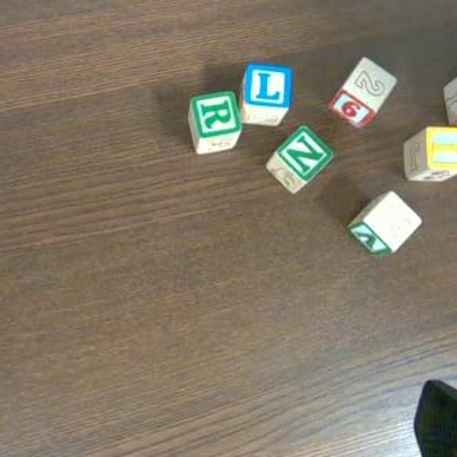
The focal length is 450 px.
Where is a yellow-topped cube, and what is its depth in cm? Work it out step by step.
Pixel: (436, 147)
Endpoints: (436, 126), (436, 180)
Size in pixels = 180 - 126 = 54 px
Real size: about 3.8 cm
Distance = focal length * real size / size in pixels = 450 * 3.8 / 54 = 31.7 cm
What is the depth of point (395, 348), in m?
0.321
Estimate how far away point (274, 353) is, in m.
0.315
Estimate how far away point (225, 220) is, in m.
0.326
